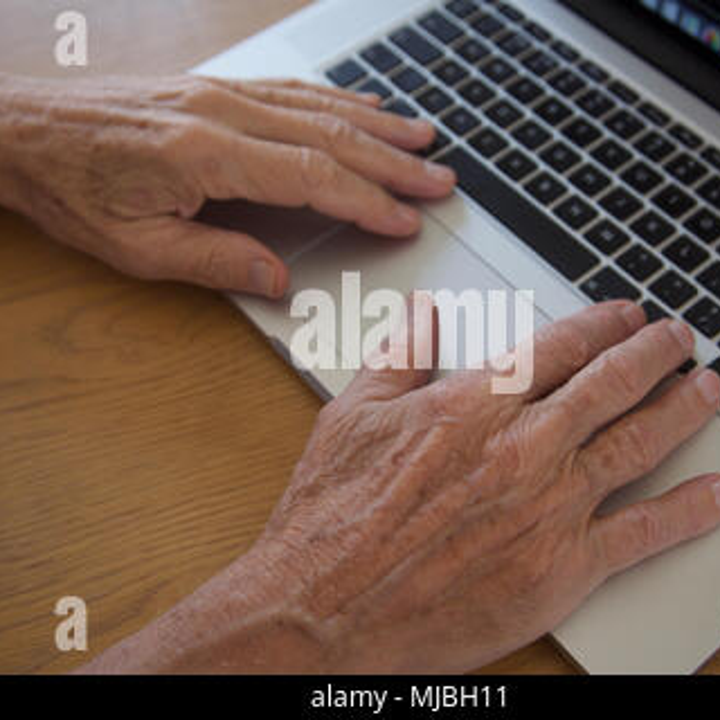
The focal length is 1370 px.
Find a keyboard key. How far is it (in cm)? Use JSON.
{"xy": [520, 217], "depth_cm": 55.4}
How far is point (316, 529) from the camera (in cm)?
48.4
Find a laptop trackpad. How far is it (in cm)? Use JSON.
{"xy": [410, 275], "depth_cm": 54.9}
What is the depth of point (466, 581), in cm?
47.8
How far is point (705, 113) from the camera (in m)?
0.574
